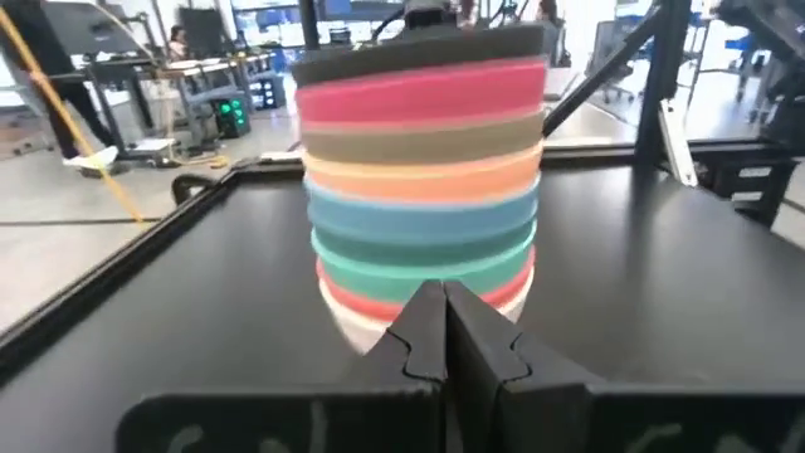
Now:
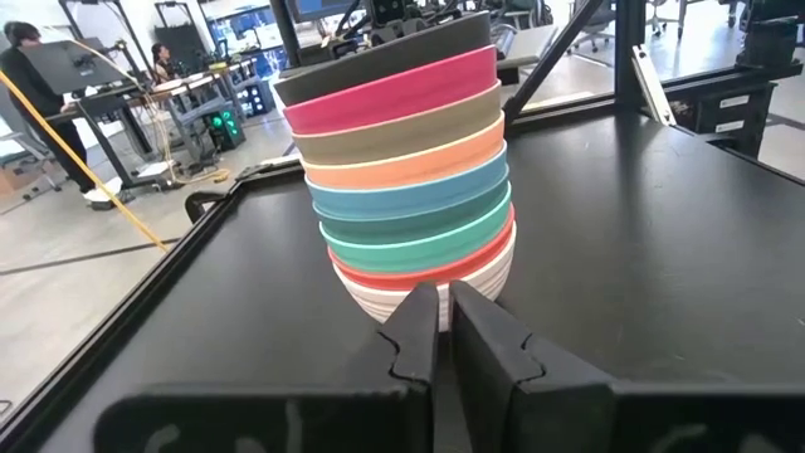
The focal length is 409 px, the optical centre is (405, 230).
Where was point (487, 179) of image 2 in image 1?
[513, 213]
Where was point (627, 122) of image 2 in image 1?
[643, 176]
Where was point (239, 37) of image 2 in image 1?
[262, 30]
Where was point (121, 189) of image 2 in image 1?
[115, 159]
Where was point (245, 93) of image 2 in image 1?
[258, 86]
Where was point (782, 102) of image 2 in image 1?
hidden
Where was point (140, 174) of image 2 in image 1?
[137, 147]
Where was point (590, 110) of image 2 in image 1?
[607, 157]
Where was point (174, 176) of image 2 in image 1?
[171, 155]
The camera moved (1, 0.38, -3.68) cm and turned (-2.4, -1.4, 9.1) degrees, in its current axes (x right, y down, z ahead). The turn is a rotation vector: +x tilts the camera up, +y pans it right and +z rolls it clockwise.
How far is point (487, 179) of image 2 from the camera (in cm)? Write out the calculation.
In image 1: (513, 213)
Lens distortion: small
Corrected for the turn = (513, 213) rotated by (2.4, 1.4, -9.1) degrees = (519, 178)
Parallax in x = 519 - 487 = 32 px
Pixels from centre = 519 - 405 = 114 px
Depth = (focal length · move right - pixels from centre · move ahead) / parallax = (409 · 1 - 114 · (-3.68)) / 32 = (409 - (-419.52)) / 32 = 828.52 / 32 = 25.9 cm
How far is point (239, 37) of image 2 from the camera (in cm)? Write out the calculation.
In image 1: (262, 30)
Lens distortion: small
Corrected for the turn = (262, 30) rotated by (2.4, 1.4, -9.1) degrees = (239, 35)
Parallax in y = 35 - 37 = -2 px, too small to triangulate
Depth ≈ 507.2 cm
